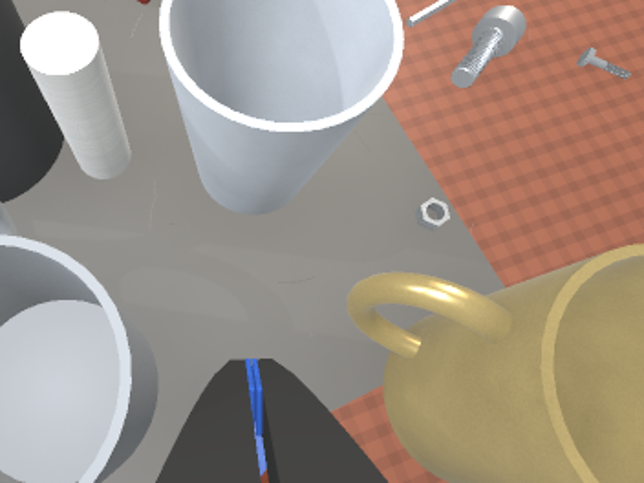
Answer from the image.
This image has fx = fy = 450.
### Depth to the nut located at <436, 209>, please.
~241 millimetres.

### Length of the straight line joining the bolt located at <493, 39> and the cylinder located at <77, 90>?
~213 millimetres.

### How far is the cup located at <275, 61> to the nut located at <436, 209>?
~105 millimetres.

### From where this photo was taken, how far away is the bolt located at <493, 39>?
~267 millimetres.

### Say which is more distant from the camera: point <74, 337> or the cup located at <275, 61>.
The cup located at <275, 61>.

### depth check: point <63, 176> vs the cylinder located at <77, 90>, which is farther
Point <63, 176>.

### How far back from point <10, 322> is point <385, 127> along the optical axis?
~84 millimetres.

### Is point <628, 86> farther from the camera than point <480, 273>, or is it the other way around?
Point <628, 86>.

